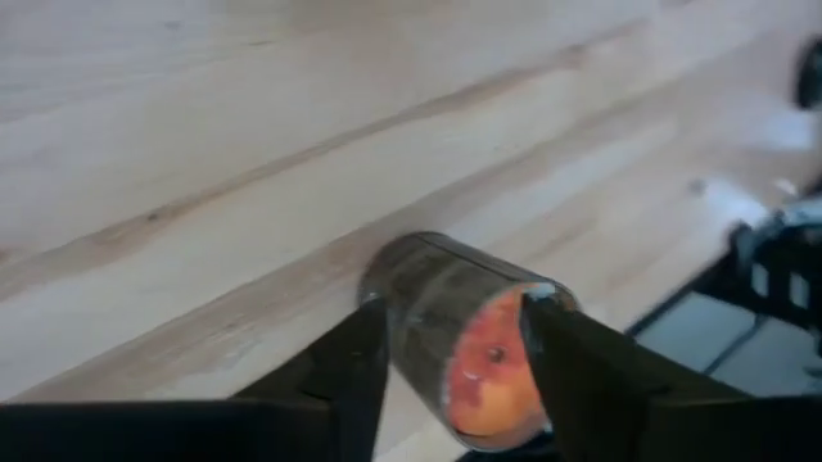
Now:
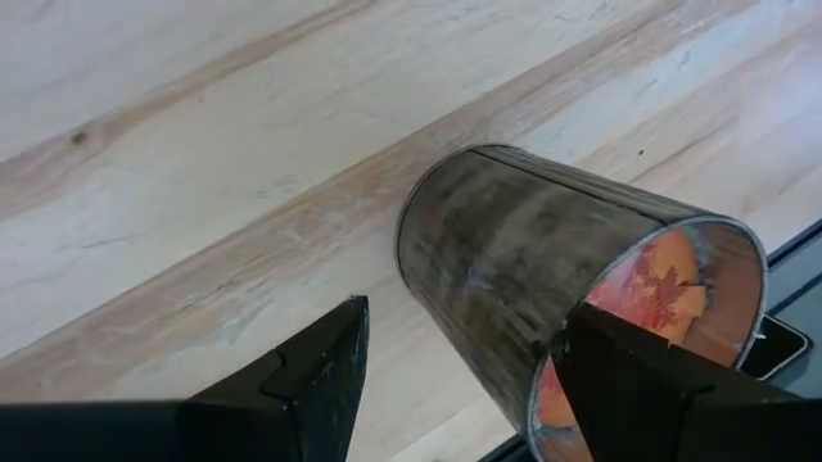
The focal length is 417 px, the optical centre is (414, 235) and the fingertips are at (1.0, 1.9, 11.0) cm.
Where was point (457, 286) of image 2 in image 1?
[401, 321]
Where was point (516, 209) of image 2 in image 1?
[439, 274]
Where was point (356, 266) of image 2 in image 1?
[325, 316]
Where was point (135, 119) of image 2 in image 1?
[192, 206]
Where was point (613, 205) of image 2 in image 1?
[490, 272]
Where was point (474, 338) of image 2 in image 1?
[409, 355]
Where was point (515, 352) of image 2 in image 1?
[433, 357]
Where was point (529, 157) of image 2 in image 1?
[451, 241]
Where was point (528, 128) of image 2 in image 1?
[452, 222]
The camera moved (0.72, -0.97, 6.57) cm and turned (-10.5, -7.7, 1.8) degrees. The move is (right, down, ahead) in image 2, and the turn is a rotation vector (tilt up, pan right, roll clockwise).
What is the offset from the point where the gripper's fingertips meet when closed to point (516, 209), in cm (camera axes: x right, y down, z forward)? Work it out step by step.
Match in image 1: (439, 274)
Lens distortion: small
Without the rotation = (439, 274) rotated by (10.5, 7.7, -1.8) degrees = (496, 196)
Shift in x = 496 − 516 = -20 px
Pixels from centre = 496 − 414 = 82 px
Depth = (focal length × move right − pixels from centre × move ahead) / shift = (417 × 0.72 − 82 × 6.57) / (-20) = (300.24 − 538.74) / (-20) = -238.5 / (-20) = 11.9 cm
Right of the camera = (x − centre x) × depth / focal length = (516 − 414) × 11.9 / 417 = 2.9 cm
Down from the camera = (y − centre y) × depth / focal length = (209 − 235) × 11.9 / 417 = -0.7 cm
Offset = (right, down, depth) − fingertips = (2.9, -0.7, 11.9) − (1.0, 1.9, 11.0) = (1.9, -2.6, 0.9) cm
Would the fingertips close on that exact spot? no
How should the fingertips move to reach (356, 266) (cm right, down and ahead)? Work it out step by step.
Match in image 1: (325, 316)
Lens distortion: small
Without the rotation = (325, 316) rotated by (10.5, 7.7, -1.8) degrees = (385, 239)
Shift in x = 385 − 356 = 29 px
Pixels from centre = 385 − 414 = -29 px
Depth = (focal length × move right − pixels from centre × move ahead) / shift = (417 × 0.72 − (-29) × 6.57) / 29 = (300.24 − (-190.53)) / 29 = 490.77 / 29 = 16.9 cm
Right of the camera = (x − centre x) × depth / focal length = (356 − 414) × 16.9 / 417 = -2.4 cm
Down from the camera = (y − centre y) × depth / focal length = (266 − 235) × 16.9 / 417 = 1.3 cm
Offset = (right, down, depth) − fingertips = (-2.4, 1.3, 16.9) − (1.0, 1.9, 11.0) = (-3.4, -0.6, 5.9) cm
Would the fingertips close on that exact spot? no
